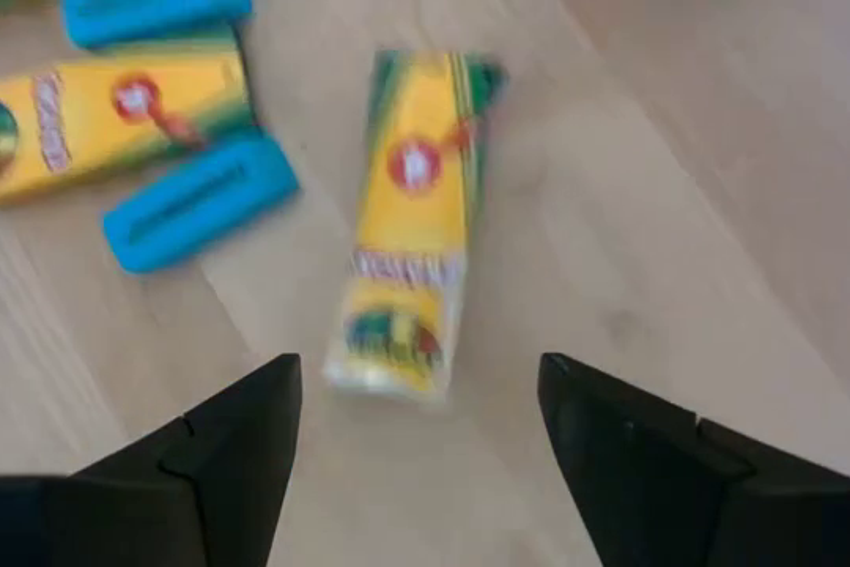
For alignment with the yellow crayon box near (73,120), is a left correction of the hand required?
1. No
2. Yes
2. Yes
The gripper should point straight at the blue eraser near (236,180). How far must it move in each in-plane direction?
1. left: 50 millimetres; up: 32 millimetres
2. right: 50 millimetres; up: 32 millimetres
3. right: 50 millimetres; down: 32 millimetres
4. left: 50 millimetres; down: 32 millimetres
1. left: 50 millimetres; up: 32 millimetres
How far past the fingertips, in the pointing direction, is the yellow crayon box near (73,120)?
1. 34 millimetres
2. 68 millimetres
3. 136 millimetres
2. 68 millimetres
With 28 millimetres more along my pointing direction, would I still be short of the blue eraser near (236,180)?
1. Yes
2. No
1. Yes
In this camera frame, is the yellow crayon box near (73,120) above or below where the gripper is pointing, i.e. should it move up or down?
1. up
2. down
1. up
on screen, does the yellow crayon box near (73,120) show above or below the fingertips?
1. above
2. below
1. above
